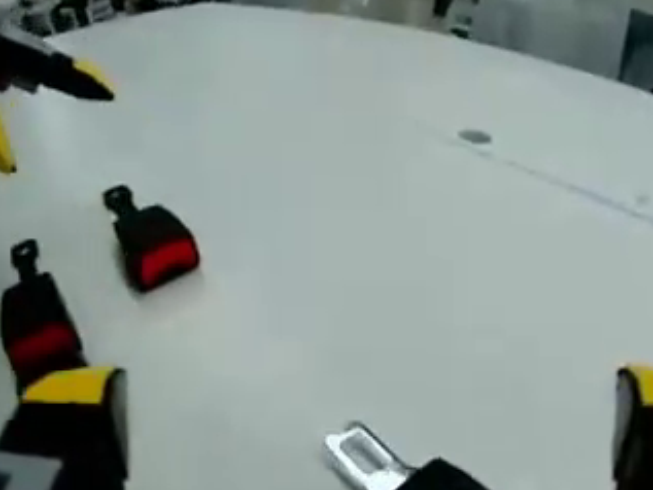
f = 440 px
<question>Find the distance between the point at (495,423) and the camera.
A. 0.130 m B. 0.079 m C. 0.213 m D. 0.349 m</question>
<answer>C</answer>
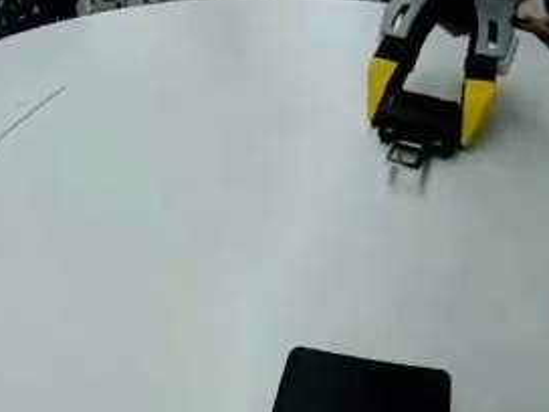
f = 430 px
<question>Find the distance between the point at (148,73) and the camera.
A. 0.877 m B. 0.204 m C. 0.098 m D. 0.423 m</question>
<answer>D</answer>
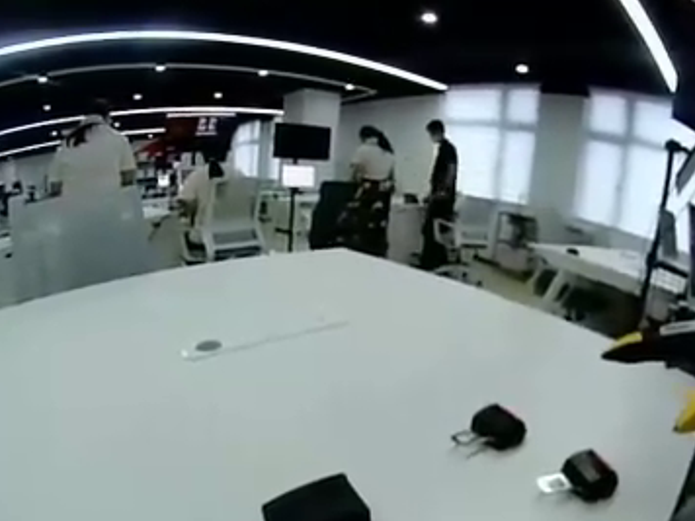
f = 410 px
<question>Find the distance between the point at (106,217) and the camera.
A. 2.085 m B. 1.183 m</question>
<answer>B</answer>
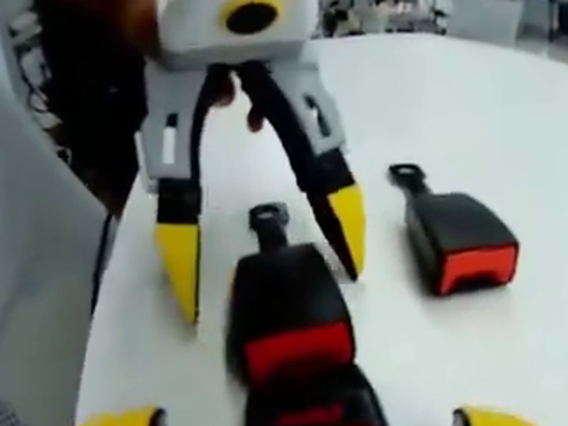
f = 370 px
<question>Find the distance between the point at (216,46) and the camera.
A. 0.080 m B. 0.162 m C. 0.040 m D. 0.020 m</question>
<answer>B</answer>
